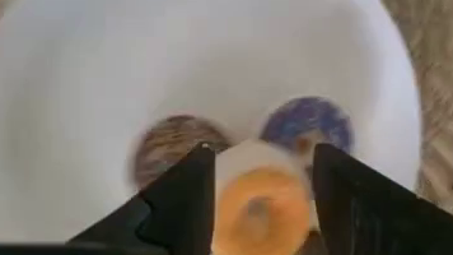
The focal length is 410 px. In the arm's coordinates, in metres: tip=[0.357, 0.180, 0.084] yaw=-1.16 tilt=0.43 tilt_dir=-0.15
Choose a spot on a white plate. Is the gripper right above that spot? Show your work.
White plate: at (139, 27)
Where the gripper would land: (223, 149)
Gap right in the image ~ -0.030 m
Gap up in the image ~ 0.050 m
Image right, in the arm's axes = (cos(yaw), sin(yaw)) = (cos(-1.16), sin(-1.16)) = (0.399, -0.917)
Image up, in the arm's axes = (-sin(yaw), cos(yaw)) = (0.917, 0.399)
Move = gap right * image right + gap up * image up = -0.030 * (0.399, -0.917) + 0.050 * (0.917, 0.399) = (0.034, 0.047) m
Goal = tip + move = (0.357, 0.180) + (0.034, 0.047) = (0.391, 0.227) m
Length of the move = sqrt(0.034**2 + 0.047**2) = 0.058 m
Lined up (within 0.02 m)? 0.058 >= 0.02, so no
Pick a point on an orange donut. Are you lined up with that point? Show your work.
Orange donut: at (260, 218)
Where the gripper would land: (223, 149)
Gap right in the image ~ 0.013 m
Gap up in the image ~ -0.025 m
Image right, in the arm's axes = (cos(yaw), sin(yaw)) = (cos(-1.16), sin(-1.16)) = (0.399, -0.917)
Image up, in the arm's axes = (-sin(yaw), cos(yaw)) = (0.917, 0.399)
Move = gap right * image right + gap up * image up = 0.013 * (0.399, -0.917) + (-0.025) * (0.917, 0.399) = (-0.018, -0.022) m
Goal = tip + move = (0.357, 0.180) + (-0.018, -0.022) = (0.339, 0.158) m
Length of the move = sqrt((-0.018)**2 + (-0.022)**2) = 0.028 m
Lined up (within 0.02 m)? 0.028 >= 0.02, so no
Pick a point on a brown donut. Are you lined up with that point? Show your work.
Brown donut: at (167, 144)
Where the gripper would land: (223, 149)
Gap right in the image ~ -0.019 m
Gap up in the image ~ -0.001 m
Image right, in the arm's axes = (cos(yaw), sin(yaw)) = (cos(-1.16), sin(-1.16)) = (0.399, -0.917)
Image up, in the arm's axes = (-sin(yaw), cos(yaw)) = (0.917, 0.399)
Move = gap right * image right + gap up * image up = -0.019 * (0.399, -0.917) + (-0.001) * (0.917, 0.399) = (-0.008, 0.017) m
Goal = tip + move = (0.357, 0.180) + (-0.008, 0.017) = (0.349, 0.197) m
Length of the move = sqrt((-0.008)**2 + 0.017**2) = 0.019 m
Lined up (within 0.02 m)? 0.019 < 0.02, so yes
